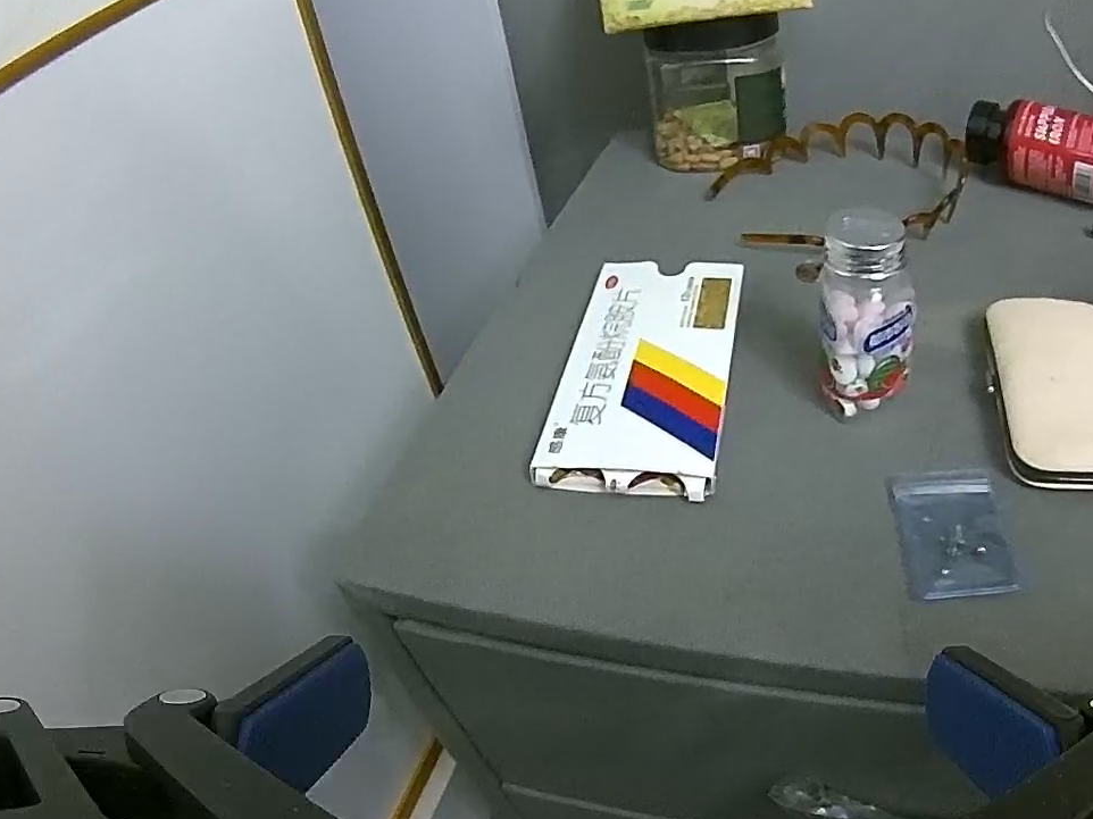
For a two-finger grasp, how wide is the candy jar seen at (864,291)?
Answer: 3.7 cm.
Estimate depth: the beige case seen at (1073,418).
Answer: 30.5 cm.
